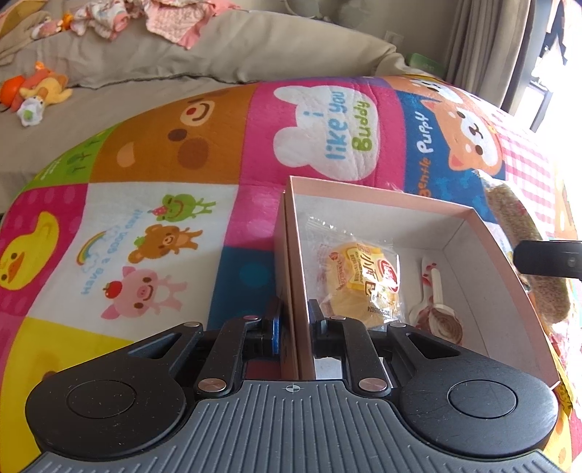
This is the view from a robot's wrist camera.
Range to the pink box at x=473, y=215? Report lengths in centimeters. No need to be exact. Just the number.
22
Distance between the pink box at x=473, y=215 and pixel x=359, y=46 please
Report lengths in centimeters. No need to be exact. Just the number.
82
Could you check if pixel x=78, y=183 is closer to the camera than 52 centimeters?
yes
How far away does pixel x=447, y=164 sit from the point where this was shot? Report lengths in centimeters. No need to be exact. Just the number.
32
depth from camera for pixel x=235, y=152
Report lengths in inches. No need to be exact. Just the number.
11
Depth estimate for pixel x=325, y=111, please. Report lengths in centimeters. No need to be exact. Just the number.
30
